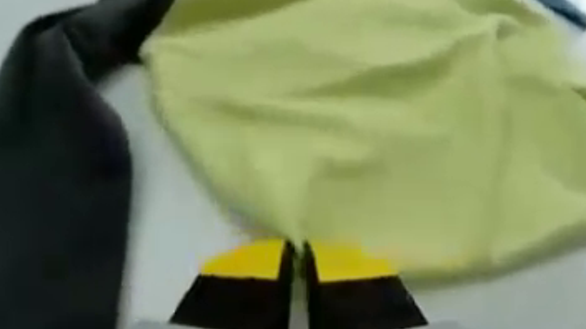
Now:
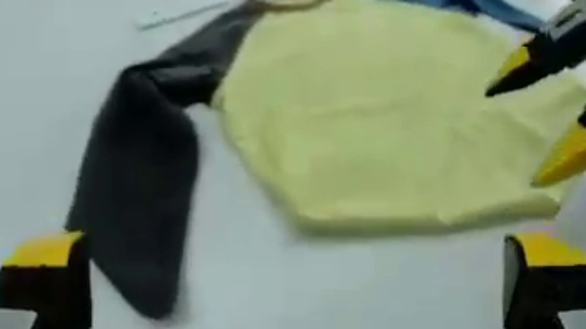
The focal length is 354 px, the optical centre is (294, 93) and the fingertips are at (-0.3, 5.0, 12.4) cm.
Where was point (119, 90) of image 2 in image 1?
[21, 55]
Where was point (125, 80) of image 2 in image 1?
[31, 40]
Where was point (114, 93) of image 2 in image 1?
[14, 58]
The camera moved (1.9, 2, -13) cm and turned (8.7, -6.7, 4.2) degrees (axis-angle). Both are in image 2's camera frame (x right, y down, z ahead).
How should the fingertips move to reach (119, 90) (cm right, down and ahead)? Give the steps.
Same point in image 1: (21, 55)
Lens distortion: too large to triangulate
Estimated depth ≈ 29.6 cm
Right of the camera ≈ -16.1 cm
Down from the camera ≈ -0.2 cm
From the fingertips = (right, down, depth) - fingertips = (-16.1, -0.2, 29.6) - (-0.3, 5.0, 12.4) = (-15.8, -5.2, 17.2) cm
Would the fingertips close on that exact spot? no
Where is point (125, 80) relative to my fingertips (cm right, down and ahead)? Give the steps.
Same point in image 1: (31, 40)
Lens distortion: too large to triangulate
Estimated depth ≈ 29.9 cm
Right of the camera ≈ -15.5 cm
Down from the camera ≈ -1.2 cm
From the fingertips = (right, down, depth) - fingertips = (-15.5, -1.2, 29.9) - (-0.3, 5.0, 12.4) = (-15.2, -6.2, 17.5) cm
Would the fingertips close on that exact spot? no
